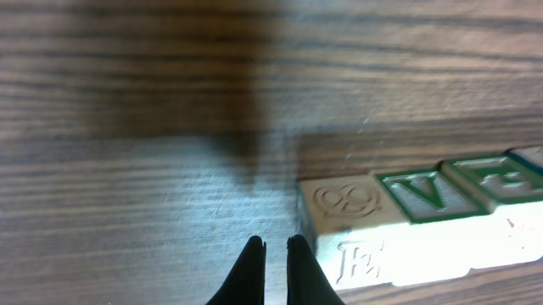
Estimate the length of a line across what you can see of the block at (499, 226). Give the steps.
Real size ≈ 4.1 cm
Edges: (490, 156), (504, 264)
Size in pixels = √((504 - 490)² + (264 - 156)²) = 109 px
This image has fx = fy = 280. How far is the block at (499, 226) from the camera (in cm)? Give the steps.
Depth = focal length · real size / size in pixels = 280 · 4.1 / 109 = 10.5 cm
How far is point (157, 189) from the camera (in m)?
0.102
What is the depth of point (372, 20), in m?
0.083
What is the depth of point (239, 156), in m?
0.100
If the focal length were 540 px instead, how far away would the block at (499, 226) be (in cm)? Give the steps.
Depth = focal length · real size / size in pixels = 540 · 4.1 / 109 = 20.3 cm
